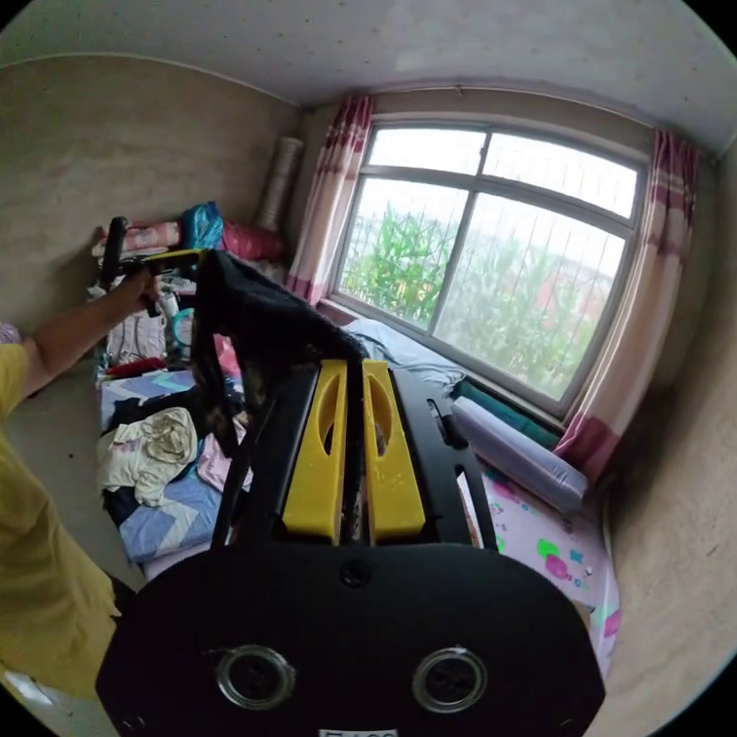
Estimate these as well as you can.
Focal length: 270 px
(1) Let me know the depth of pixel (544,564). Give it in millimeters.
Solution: Pixel (544,564) sits about 998 mm away.
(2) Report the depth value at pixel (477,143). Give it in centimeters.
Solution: 173 cm from the camera.
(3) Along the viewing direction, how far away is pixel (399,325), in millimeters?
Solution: That's 2523 mm.
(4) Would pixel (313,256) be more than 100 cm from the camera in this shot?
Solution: Yes
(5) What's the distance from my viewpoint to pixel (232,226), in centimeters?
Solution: Depth: 235 cm.
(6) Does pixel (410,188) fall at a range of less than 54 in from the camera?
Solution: No
